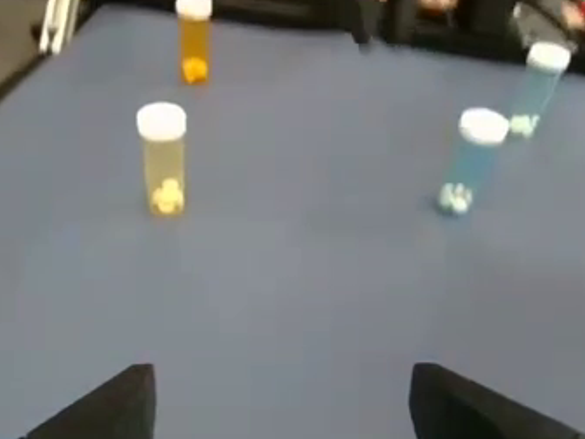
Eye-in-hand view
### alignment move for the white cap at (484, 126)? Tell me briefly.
Roughly 12.6 centimetres to the right and 3.5 centimetres up.

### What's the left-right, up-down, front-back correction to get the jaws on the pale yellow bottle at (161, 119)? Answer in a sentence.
5.6 centimetres to the left, 3.9 centimetres up and 22.7 centimetres forward to get there.

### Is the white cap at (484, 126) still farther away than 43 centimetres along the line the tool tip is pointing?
no

